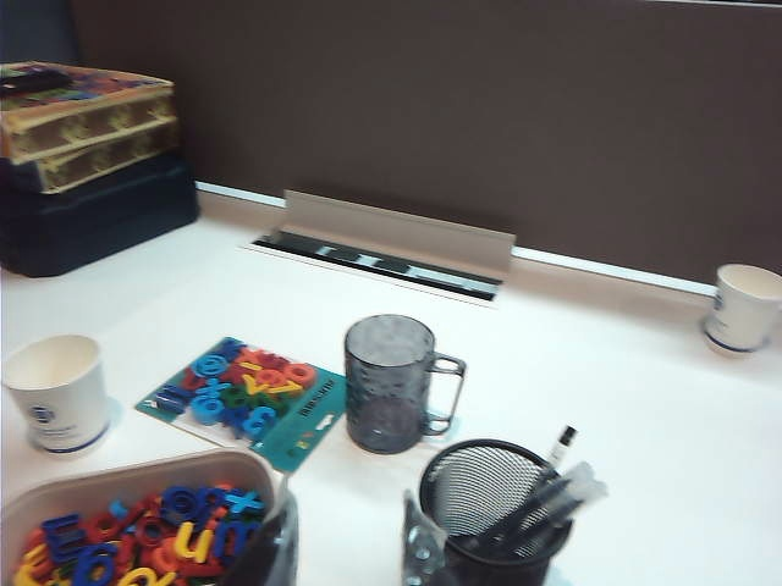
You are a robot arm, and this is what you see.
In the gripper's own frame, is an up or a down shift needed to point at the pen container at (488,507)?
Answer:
down
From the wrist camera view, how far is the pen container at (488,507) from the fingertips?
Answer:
roughly 12.4 inches
